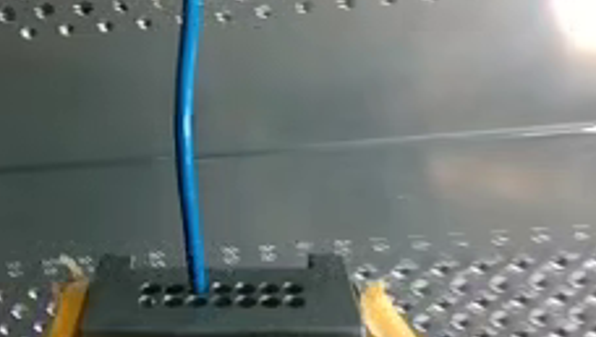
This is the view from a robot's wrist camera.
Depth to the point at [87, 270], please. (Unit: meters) 0.419 meters
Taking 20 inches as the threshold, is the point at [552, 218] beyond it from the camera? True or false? false
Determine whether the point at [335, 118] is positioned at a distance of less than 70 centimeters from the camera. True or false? true
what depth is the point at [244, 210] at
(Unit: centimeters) 41.5 centimeters
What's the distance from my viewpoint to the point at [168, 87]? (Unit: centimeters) 39.9 centimeters
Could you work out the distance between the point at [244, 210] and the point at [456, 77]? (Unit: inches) 4.9 inches
